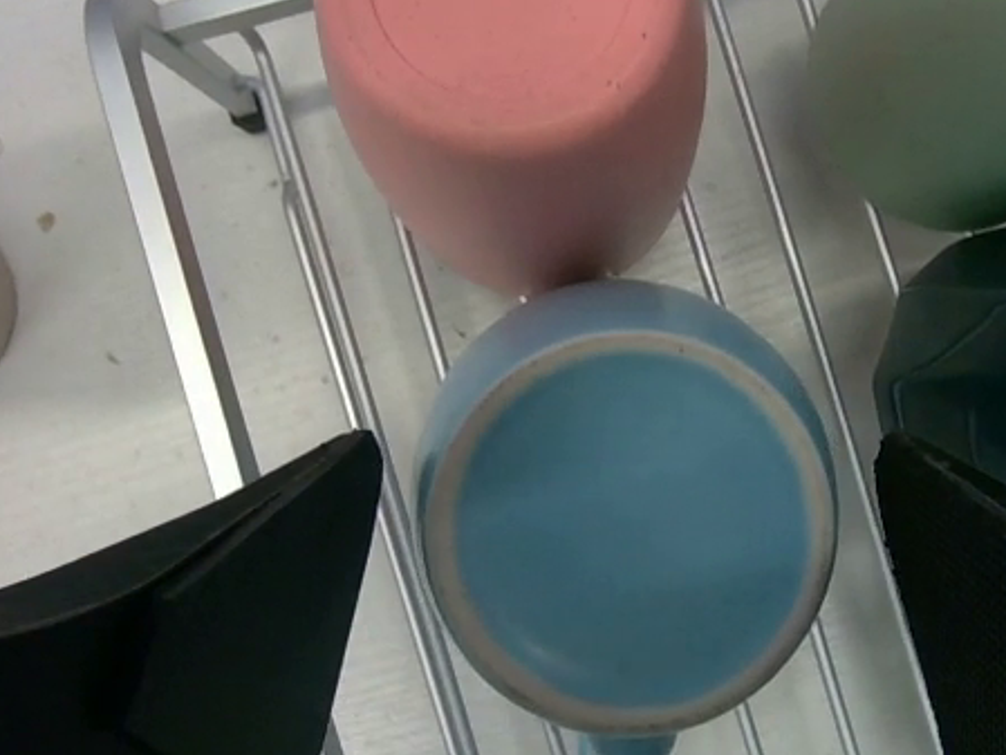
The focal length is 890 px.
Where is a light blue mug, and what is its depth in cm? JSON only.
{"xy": [626, 464], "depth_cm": 12.4}
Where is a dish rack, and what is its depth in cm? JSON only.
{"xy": [133, 30], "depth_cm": 18.5}
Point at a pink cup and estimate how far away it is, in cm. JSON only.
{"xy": [511, 19], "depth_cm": 12.2}
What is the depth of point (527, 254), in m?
0.168
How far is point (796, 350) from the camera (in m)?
0.276
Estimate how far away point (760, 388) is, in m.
0.125
